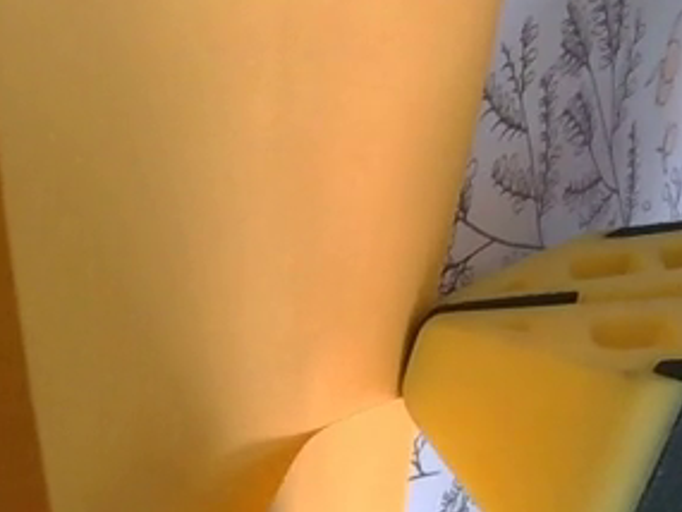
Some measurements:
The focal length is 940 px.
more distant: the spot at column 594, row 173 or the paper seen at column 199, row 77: The spot at column 594, row 173.
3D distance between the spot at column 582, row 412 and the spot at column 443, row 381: 2 cm.
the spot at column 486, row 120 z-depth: 14 cm.
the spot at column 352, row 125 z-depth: 11 cm.
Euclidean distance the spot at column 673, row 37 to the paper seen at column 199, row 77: 14 cm.
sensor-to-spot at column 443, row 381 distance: 13 cm.
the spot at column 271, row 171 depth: 10 cm.
